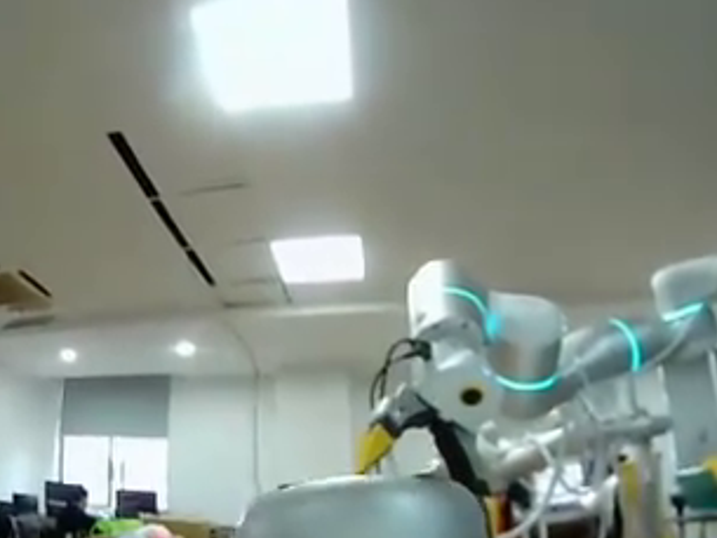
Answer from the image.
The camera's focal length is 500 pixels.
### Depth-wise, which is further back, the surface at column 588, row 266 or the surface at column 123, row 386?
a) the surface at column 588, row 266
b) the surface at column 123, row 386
b) the surface at column 123, row 386

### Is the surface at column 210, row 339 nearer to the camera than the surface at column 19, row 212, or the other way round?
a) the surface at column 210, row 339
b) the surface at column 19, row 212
b) the surface at column 19, row 212

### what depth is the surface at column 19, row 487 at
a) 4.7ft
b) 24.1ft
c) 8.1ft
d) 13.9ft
d) 13.9ft

